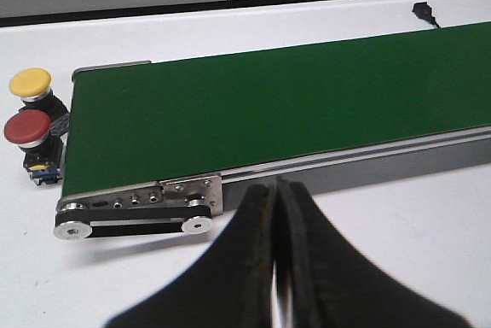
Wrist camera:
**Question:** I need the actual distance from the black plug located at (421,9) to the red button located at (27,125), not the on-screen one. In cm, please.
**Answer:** roughly 53.4 centimeters

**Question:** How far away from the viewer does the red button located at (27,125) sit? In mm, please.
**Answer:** Its depth is about 381 millimeters.

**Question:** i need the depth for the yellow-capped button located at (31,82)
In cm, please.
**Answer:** It's roughly 41.8 centimeters from the lens.

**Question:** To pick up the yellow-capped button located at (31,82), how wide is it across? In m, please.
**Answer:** Close to 0.037 meters.

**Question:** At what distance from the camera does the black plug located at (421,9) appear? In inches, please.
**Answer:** 24.7 inches from the camera.

